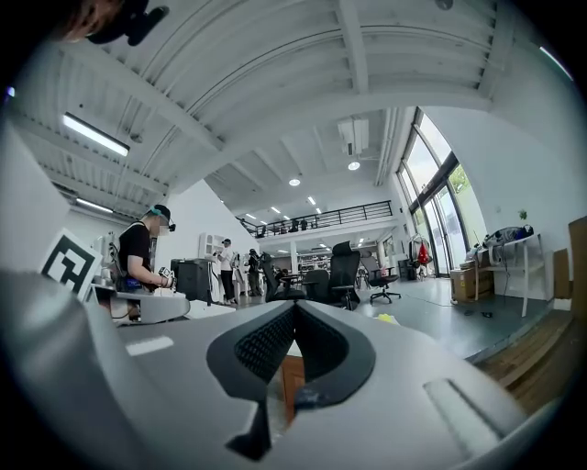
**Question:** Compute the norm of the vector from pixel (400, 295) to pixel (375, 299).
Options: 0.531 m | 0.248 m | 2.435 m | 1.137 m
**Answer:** 0.531 m

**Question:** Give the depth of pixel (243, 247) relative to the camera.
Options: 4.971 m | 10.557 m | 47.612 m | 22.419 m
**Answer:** 4.971 m

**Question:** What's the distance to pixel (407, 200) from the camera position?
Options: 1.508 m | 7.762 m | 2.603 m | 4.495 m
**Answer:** 4.495 m

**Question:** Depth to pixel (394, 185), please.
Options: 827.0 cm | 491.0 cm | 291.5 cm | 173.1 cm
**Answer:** 491.0 cm

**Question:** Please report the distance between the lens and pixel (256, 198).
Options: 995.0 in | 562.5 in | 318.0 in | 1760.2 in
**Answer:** 318.0 in

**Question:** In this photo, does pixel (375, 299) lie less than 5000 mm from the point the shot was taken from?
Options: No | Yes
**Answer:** Yes

